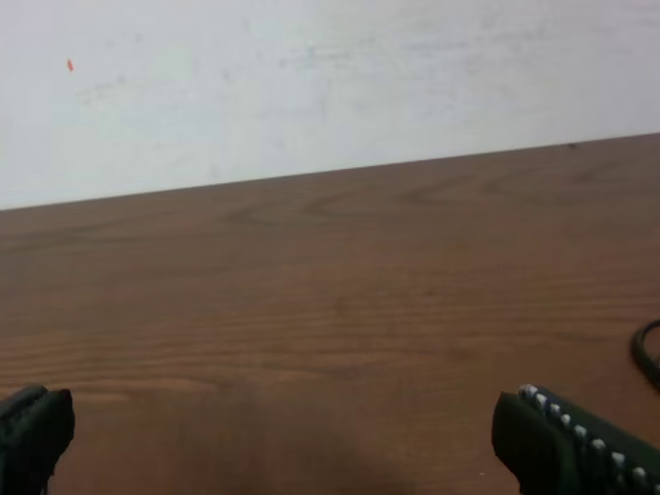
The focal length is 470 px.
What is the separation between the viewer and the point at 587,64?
0.595 m

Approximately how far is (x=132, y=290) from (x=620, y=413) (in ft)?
1.234

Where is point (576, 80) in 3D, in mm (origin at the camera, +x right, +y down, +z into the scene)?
(301, -206, 603)

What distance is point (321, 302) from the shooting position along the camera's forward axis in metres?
0.388

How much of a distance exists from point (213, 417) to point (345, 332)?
0.116m

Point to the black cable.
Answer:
(639, 348)

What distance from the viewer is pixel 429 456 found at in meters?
0.267

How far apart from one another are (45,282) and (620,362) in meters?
0.481

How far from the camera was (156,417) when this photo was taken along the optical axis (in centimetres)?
29.3

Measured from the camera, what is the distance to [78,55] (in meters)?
0.506

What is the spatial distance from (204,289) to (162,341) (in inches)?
2.76

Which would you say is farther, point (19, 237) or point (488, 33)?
point (488, 33)

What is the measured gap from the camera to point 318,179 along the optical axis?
1.959ft

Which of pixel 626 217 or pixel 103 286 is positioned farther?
pixel 626 217

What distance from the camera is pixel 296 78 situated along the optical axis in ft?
1.823

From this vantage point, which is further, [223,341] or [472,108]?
[472,108]

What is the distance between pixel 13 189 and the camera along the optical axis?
57.1 cm

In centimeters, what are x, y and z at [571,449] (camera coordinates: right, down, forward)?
(4.0, 3.3, 8.1)
